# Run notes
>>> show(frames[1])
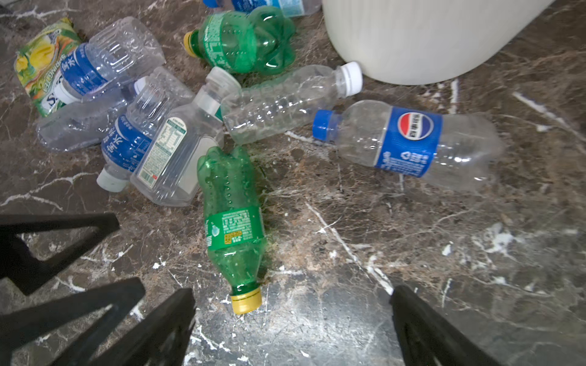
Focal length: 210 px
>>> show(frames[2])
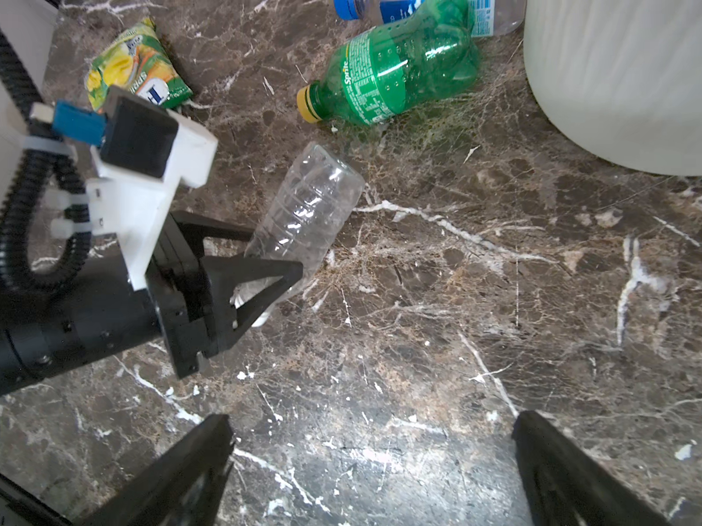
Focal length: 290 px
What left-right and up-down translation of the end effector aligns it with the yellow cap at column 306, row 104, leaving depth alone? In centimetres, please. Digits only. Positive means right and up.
-5.8, 8.6
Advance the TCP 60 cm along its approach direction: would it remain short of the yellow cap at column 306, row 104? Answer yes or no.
No
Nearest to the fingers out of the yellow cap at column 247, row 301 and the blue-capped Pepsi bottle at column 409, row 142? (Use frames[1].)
yellow cap
